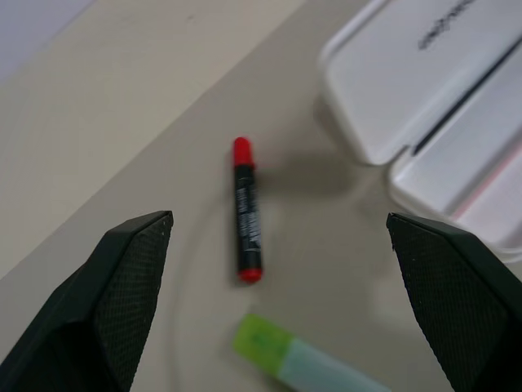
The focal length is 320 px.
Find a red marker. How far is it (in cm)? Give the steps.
Position in the image: (247, 210)
Edges: (235, 211), (258, 210)
Span in pixels = √((258 − 235)² + (211 − 210)²) = 23 px
True span ≈ 1.8 cm
Depth = focal length × true span ÷ span in pixels = 320 × 1.8 ÷ 23 = 25.0 cm
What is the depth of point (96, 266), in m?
0.07
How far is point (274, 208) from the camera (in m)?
0.25
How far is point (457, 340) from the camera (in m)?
0.07
